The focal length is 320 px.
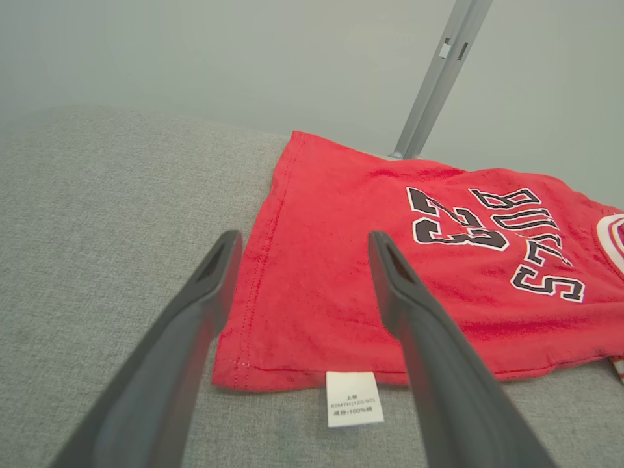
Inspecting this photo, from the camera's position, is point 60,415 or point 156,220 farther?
point 156,220

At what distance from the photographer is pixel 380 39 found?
0.611 meters

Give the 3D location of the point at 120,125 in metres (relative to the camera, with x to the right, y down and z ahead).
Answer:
(-0.212, -0.120, 0.336)

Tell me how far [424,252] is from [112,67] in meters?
0.674

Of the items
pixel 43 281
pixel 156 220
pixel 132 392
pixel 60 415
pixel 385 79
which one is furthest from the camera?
pixel 385 79

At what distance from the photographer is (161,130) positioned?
34.9cm

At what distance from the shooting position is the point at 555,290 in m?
0.262

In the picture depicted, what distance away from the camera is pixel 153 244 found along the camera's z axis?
21.7cm

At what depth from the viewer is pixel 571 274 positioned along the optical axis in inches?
10.86

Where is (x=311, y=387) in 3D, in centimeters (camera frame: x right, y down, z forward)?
(-0.1, 8.3, 17.3)

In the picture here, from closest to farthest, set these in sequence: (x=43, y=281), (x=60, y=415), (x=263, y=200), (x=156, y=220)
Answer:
1. (x=60, y=415)
2. (x=43, y=281)
3. (x=156, y=220)
4. (x=263, y=200)

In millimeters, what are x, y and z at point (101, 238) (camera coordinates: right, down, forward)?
(-146, 3, 211)

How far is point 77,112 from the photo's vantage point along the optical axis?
0.344 meters

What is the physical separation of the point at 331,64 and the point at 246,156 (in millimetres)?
408

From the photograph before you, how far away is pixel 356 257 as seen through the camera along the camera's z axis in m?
0.245

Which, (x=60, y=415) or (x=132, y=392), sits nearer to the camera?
(x=132, y=392)

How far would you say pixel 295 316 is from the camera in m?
0.197

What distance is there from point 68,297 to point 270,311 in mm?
118

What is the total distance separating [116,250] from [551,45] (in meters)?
0.817

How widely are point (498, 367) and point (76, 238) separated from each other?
28.5cm

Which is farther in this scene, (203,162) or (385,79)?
(385,79)

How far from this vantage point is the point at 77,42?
0.548m

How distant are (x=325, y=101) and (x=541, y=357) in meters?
0.610
